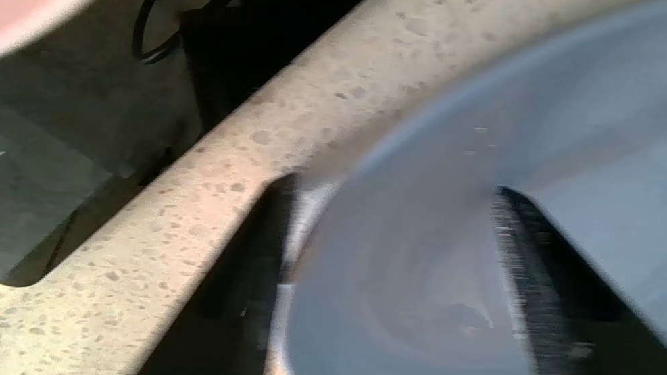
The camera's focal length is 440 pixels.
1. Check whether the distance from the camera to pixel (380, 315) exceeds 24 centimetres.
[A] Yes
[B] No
[B] No
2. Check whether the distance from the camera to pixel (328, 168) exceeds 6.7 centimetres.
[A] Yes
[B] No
[A] Yes
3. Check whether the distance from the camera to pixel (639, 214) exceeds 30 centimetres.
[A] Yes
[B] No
[B] No
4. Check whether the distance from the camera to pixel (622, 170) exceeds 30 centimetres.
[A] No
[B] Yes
[A] No
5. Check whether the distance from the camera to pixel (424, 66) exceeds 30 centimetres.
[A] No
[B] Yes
[A] No
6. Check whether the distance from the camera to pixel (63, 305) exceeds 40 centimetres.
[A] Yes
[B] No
[B] No
